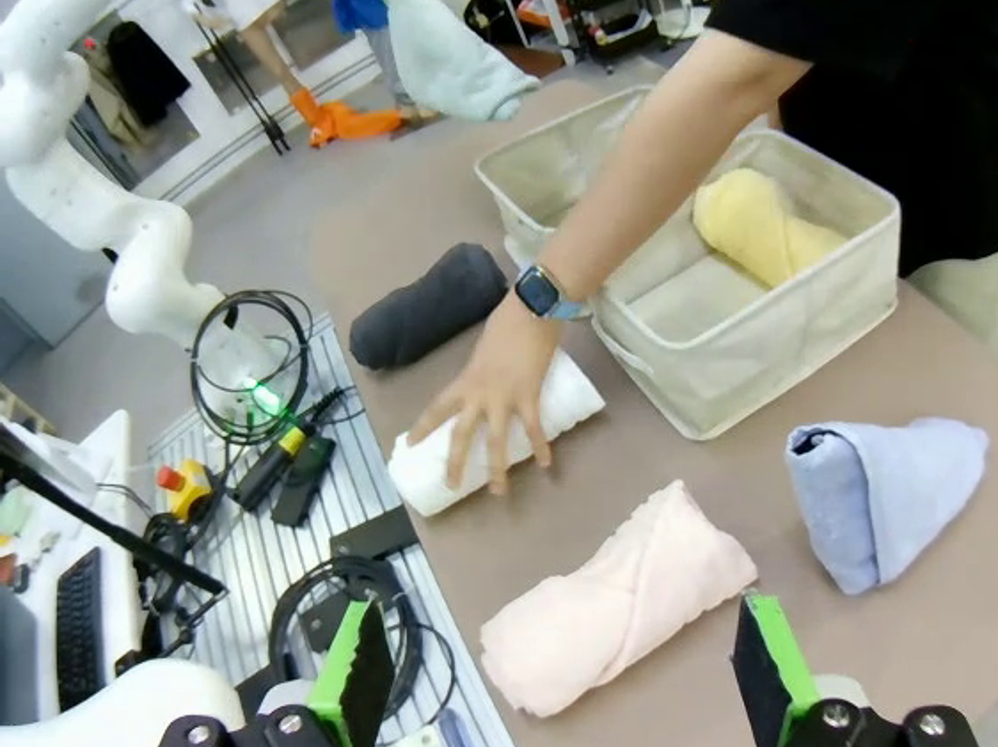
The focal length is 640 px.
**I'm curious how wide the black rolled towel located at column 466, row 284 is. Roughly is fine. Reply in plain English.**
The width across the black rolled towel located at column 466, row 284 works out to 0.08 m.

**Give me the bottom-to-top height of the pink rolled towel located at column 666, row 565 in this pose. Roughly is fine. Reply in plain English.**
The pink rolled towel located at column 666, row 565 rises 0.09 m from the table.

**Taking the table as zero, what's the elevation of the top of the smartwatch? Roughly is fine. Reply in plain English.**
The top of the smartwatch is 0.18 m above the table.

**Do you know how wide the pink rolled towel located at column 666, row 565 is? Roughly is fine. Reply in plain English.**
A grasp on the pink rolled towel located at column 666, row 565 requires a jaw opening of about 0.09 m.

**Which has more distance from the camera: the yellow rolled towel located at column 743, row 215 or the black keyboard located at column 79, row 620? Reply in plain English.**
Between the black keyboard located at column 79, row 620 and the yellow rolled towel located at column 743, row 215, the one lying at greater depth is the black keyboard.

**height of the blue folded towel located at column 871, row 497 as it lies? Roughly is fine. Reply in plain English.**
The blue folded towel located at column 871, row 497 rises 0.19 m from the table.

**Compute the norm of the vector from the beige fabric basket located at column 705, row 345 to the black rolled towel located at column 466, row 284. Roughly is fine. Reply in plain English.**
Between the beige fabric basket located at column 705, row 345 and the black rolled towel located at column 466, row 284, the distance is 0.36 m.

